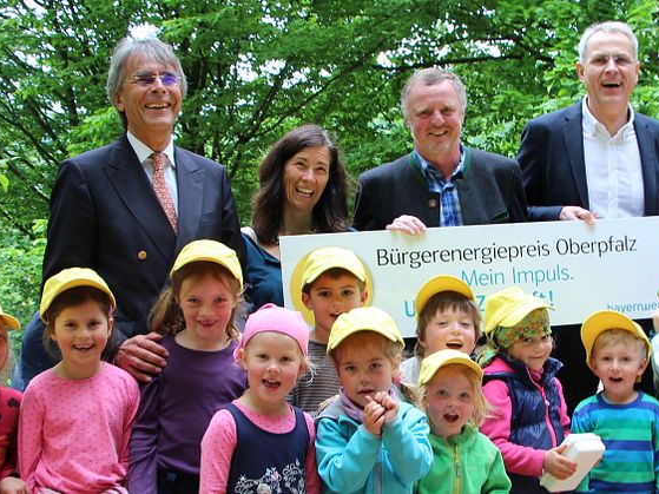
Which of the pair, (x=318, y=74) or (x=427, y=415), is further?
(x=318, y=74)

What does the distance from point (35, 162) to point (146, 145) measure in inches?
270

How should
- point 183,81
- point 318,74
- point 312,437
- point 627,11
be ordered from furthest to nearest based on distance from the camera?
1. point 318,74
2. point 627,11
3. point 183,81
4. point 312,437

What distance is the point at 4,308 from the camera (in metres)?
8.98

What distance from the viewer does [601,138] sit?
4.77 m

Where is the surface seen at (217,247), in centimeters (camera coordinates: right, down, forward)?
(-46, 0, 358)

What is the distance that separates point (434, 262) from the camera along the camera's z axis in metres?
4.40

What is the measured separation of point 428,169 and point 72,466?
2327 mm

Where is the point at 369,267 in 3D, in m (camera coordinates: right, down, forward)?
(0.20, 0.10, 4.34)

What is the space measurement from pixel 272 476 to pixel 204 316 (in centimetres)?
71

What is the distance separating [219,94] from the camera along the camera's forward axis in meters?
9.52

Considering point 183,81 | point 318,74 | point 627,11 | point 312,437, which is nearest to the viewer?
point 312,437

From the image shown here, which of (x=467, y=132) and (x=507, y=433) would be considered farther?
(x=467, y=132)

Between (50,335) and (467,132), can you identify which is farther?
(467,132)

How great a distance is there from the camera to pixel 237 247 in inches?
165

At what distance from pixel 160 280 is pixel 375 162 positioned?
545 cm

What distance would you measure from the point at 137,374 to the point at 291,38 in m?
6.15

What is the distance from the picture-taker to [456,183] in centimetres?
457

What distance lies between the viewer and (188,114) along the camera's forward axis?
9.37 meters

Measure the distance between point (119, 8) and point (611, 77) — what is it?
6.37 metres

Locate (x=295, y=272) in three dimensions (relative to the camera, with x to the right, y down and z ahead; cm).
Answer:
(-16, 12, 419)

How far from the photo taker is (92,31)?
9713 millimetres

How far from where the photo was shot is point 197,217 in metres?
4.00
